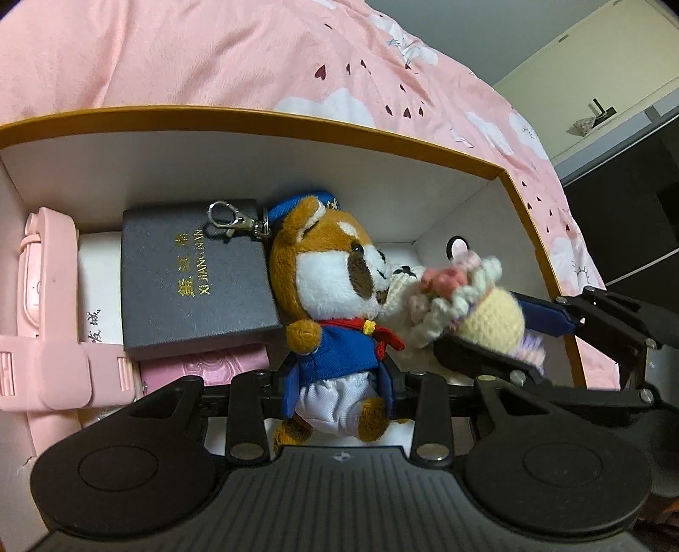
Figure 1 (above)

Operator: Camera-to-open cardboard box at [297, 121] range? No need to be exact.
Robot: 0.12 metres
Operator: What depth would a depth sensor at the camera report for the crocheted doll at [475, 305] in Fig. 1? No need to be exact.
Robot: 0.14 metres
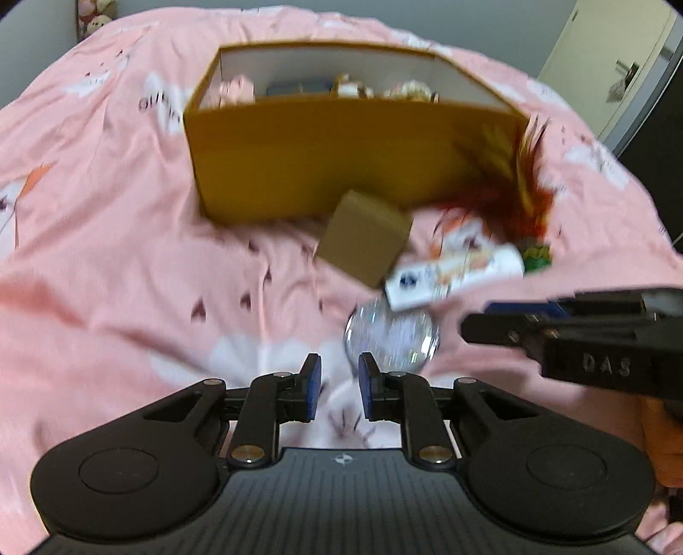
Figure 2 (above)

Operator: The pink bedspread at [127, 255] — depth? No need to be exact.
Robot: 0.19 metres
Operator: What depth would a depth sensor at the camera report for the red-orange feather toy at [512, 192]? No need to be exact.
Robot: 0.25 metres
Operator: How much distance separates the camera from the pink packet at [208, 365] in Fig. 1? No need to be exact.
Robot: 0.16 metres
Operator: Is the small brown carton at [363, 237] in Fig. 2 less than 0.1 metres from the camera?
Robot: no
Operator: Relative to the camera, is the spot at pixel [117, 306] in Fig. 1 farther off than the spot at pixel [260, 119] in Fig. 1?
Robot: yes
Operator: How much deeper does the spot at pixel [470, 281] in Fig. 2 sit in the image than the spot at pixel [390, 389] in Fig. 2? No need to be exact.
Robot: 0.12 metres
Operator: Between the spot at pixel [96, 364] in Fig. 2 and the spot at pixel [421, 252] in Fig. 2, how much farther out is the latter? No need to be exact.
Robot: 0.14 metres
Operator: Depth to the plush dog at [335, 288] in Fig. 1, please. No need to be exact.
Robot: 0.14 metres
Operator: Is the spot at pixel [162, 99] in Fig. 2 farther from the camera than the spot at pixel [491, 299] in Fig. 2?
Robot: yes
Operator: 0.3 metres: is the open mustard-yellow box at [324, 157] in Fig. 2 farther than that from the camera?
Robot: no
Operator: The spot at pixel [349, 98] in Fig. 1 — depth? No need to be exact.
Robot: 0.25 metres
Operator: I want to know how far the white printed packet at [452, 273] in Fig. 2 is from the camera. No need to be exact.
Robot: 0.24 metres
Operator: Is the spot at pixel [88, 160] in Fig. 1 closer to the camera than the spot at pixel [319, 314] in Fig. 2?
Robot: yes
